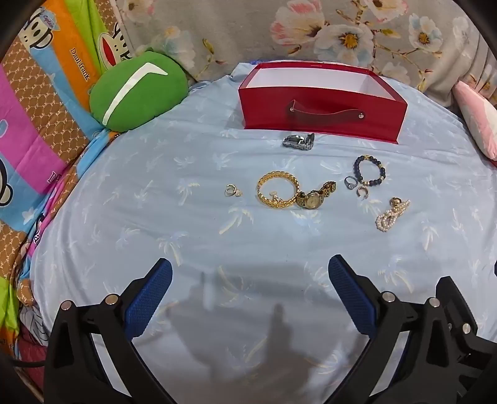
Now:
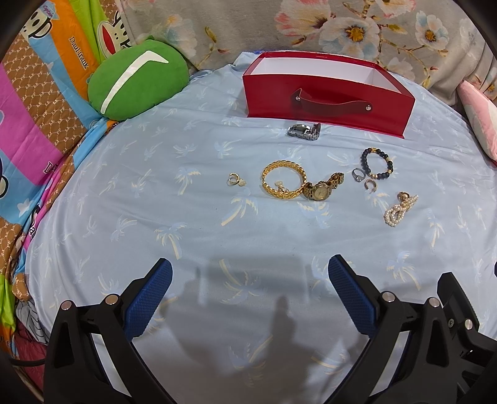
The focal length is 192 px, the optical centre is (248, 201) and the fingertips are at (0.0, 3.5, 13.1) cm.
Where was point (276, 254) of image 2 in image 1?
[270, 261]
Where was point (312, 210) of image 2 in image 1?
[305, 218]
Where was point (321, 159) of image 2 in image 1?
[315, 168]
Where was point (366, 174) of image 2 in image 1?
[358, 182]
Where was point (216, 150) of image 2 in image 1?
[214, 162]
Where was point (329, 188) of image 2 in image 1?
[321, 197]
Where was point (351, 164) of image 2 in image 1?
[344, 172]
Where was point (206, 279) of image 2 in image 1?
[211, 285]
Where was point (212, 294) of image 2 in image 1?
[215, 299]
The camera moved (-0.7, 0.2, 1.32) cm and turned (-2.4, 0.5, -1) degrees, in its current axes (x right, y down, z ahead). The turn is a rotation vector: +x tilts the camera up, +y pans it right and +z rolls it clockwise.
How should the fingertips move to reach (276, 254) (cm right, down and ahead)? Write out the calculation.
Same point in image 1: (270, 261)
Lens distortion: small
With the camera's turn undone = (270, 261) rotated by (2.4, -0.5, 1) degrees = (267, 253)
Disparity in x = 267 - 276 = -9 px, too small to triangulate
Depth ~ 18.2 cm
Right of the camera ~ 2.7 cm
Down from the camera ~ 5.2 cm
Offset = (right, down, depth) - fingertips = (2.7, 5.2, 18.2) - (0.0, 3.5, 13.1) = (2.7, 1.7, 5.1) cm
Is that point where the fingertips would close? no
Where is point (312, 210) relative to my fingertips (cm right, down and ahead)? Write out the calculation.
Same point in image 1: (305, 218)
Lens distortion: small
With the camera's turn undone = (305, 218) rotated by (2.4, -0.5, 1) degrees = (303, 211)
Disparity in x = 303 - 312 = -9 px, too small to triangulate
Depth ~ 20.6 cm
Right of the camera ~ 7.1 cm
Down from the camera ~ 1.0 cm
Offset = (right, down, depth) - fingertips = (7.1, 1.0, 20.6) - (0.0, 3.5, 13.1) = (7.1, -2.5, 7.5) cm
Is that point where the fingertips would close? no
